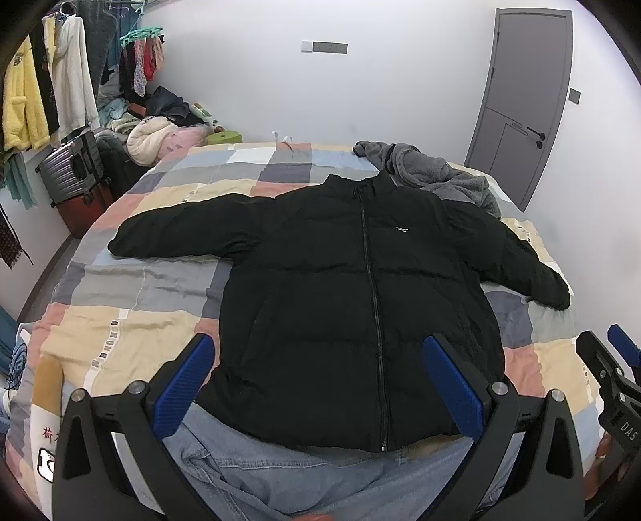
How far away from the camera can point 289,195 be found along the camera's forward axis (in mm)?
630

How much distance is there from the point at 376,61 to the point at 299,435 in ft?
6.753

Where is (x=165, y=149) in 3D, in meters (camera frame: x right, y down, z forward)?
(-1.079, -0.821, 1.383)

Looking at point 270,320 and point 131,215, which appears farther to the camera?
point 131,215

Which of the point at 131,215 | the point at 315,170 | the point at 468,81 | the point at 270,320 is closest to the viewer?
the point at 270,320

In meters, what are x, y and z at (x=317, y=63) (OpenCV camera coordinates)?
(0.008, -1.464, 1.361)

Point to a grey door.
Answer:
(524, 96)

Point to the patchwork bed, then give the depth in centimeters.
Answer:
[132,316], 40.6 centimeters

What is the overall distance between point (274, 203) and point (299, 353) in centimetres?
39.5

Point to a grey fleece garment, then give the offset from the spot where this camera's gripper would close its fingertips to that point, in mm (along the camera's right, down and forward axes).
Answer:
(437, 176), offset (415, -340, 613)

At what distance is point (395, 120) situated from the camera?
65.43 inches

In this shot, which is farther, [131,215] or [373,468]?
[131,215]

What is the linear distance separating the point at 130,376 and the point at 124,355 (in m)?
0.049

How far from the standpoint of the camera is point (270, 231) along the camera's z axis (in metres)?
0.536

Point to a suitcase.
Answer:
(72,168)

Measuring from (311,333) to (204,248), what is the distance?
301 mm

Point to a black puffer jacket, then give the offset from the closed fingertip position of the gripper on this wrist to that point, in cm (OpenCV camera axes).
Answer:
(352, 288), offset (6.4, 0.7, 30.9)

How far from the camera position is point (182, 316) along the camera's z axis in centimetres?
42.1

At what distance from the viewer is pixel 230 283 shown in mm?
453

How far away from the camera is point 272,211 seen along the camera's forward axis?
578mm

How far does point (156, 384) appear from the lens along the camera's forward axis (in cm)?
6.7

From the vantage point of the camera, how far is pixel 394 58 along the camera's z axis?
128.6cm
